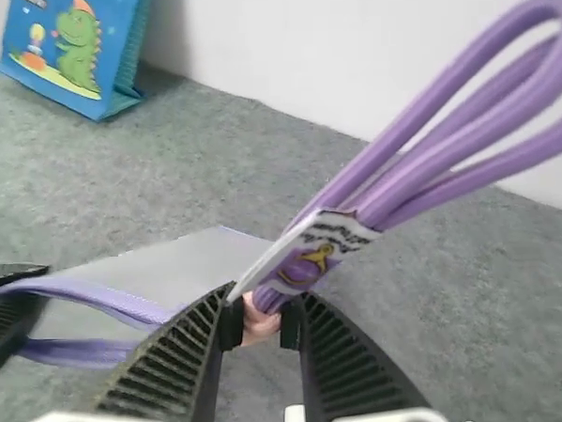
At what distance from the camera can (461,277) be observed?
1.279 ft

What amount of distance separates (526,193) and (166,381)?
0.481m

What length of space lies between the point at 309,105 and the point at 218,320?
0.463 m

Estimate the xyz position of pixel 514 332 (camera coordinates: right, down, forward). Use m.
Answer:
(0.197, 0.102, 0.352)

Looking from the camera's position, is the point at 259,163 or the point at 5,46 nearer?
the point at 259,163

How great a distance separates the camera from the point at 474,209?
0.450 m

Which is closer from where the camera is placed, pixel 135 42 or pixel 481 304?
pixel 481 304

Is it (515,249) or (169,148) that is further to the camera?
(169,148)

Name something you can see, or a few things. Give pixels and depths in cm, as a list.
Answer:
- white wall [255, 47]: 53.0 cm

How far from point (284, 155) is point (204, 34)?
20.1cm

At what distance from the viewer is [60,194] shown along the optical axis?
45.0 centimetres

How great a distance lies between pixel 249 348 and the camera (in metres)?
0.339

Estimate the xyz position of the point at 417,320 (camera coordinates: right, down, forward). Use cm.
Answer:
(11.7, 9.4, 35.9)

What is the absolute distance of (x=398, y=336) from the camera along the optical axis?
34.9 cm

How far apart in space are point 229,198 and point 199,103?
185 millimetres

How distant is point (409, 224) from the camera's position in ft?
1.425

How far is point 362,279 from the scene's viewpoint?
38.6 cm

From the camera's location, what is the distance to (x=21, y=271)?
231mm
